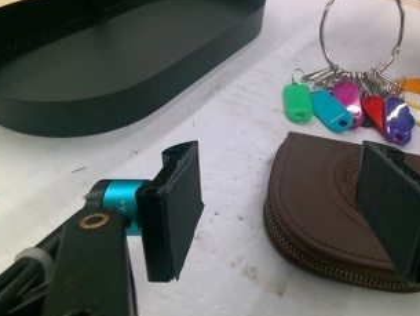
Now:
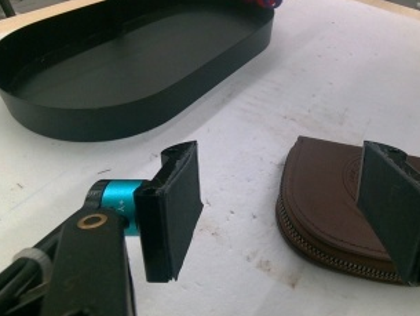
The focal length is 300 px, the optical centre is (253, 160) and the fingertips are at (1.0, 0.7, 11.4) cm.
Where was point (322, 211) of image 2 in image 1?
[311, 215]
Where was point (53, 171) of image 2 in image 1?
[22, 170]
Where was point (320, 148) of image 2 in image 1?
[311, 144]
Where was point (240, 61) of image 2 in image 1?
[229, 50]
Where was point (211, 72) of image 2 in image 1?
[197, 62]
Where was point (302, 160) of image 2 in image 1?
[292, 158]
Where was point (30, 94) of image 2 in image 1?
out of view
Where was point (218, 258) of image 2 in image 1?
[200, 265]
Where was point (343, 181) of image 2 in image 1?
[335, 180]
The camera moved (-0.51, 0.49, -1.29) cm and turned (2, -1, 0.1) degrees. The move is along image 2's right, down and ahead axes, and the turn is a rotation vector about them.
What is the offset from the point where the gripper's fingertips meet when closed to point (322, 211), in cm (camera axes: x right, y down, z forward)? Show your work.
In image 1: (311, 215)
Lens distortion: small
With the camera's turn undone = (311, 215) rotated by (-2, 1, -0.1) degrees = (317, 226)
Parallax in y = 226 - 211 = 15 px
Pixels from centre = 226 - 160 = 66 px
Depth = (focal length * move down - pixels from centre * move ahead) / parallax = (300 * 0.49 - 66 * (-1.29)) / 15 = (147 - (-85.14)) / 15 = 232.14 / 15 = 15.5 cm
Right of the camera = (x - centre x) * depth / focal length = (322 - 253) * 15.5 / 300 = 3.6 cm
Down from the camera = (y - centre y) * depth / focal length = (211 - 160) * 15.5 / 300 = 2.6 cm
Offset = (right, down, depth) - fingertips = (3.6, 2.6, 15.5) - (1.0, 0.7, 11.4) = (2.6, 1.9, 4.1) cm
Between the fingers? no
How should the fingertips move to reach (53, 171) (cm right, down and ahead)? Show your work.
In image 1: (22, 170)
Lens distortion: small
With the camera's turn undone = (22, 170) rotated by (-2, 1, -0.1) degrees = (30, 181)
Parallax in x = 30 - 53 = -23 px
Pixels from centre = 30 - 253 = -223 px
Depth = (focal length * move right - pixels from centre * move ahead) / parallax = (300 * (-0.51) - (-223) * (-1.29)) / (-23) = (-153 - 287.67) / (-23) = -440.67 / (-23) = 19.2 cm
Right of the camera ≈ -13.0 cm
Down from the camera ≈ 0.8 cm
Offset = (right, down, depth) - fingertips = (-13.0, 0.8, 19.2) - (1.0, 0.7, 11.4) = (-14.0, 0.1, 7.8) cm
Between the fingers? no
